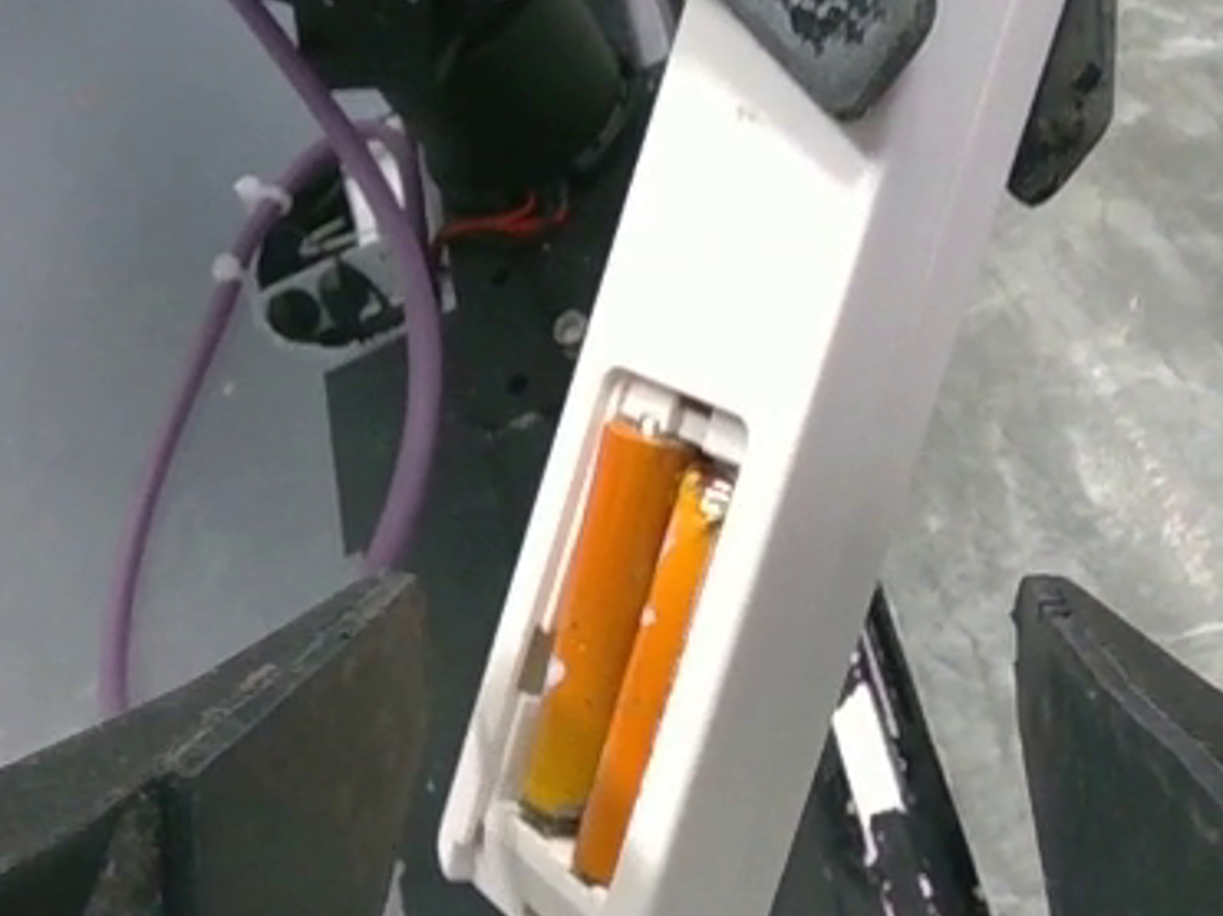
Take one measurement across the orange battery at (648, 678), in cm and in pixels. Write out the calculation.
Physical size ~ 4.4 cm
Endpoints: (588, 882), (711, 472)
Size in the image = sqrt((711 - 588)**2 + (882 - 472)**2) = 428 px
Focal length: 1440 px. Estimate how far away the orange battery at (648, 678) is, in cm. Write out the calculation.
Depth = focal length * physical size / size in the image = 1440 * 4.4 / 428 = 14.8 cm
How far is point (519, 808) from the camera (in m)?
0.157
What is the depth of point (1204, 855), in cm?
8.0
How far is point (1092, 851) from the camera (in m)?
0.108
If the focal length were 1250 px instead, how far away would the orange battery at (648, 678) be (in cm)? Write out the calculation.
Depth = focal length * physical size / size in the image = 1250 * 4.4 / 428 = 12.9 cm
